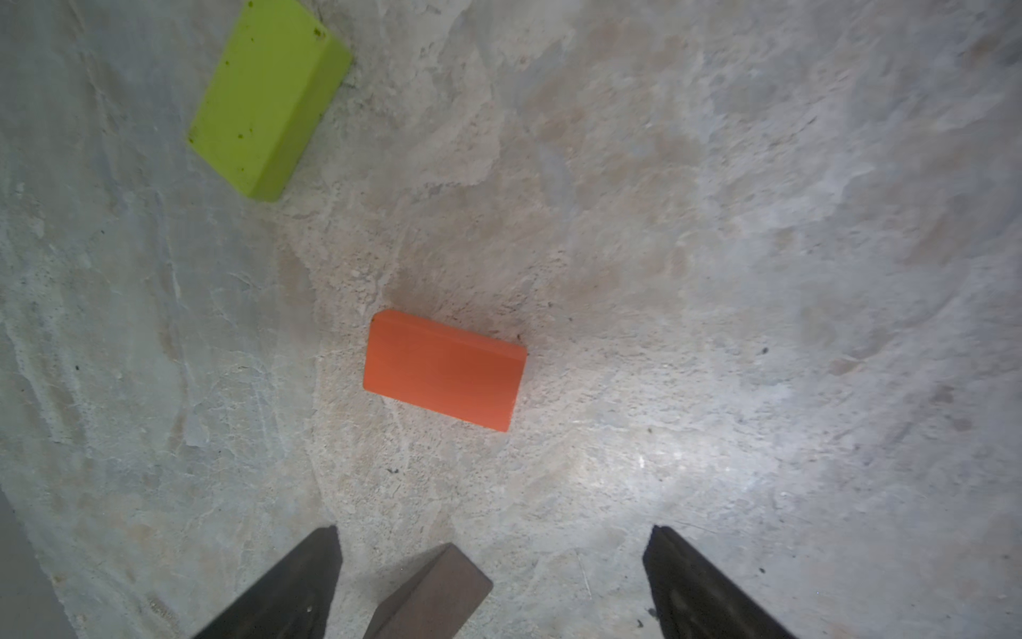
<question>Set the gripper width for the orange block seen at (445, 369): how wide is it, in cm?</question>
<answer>3 cm</answer>
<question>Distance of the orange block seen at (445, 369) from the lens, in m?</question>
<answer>0.14 m</answer>
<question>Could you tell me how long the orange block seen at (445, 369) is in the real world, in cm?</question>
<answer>6 cm</answer>
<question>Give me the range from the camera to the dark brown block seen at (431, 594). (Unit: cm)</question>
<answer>17 cm</answer>
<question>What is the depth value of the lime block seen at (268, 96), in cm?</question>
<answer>12 cm</answer>
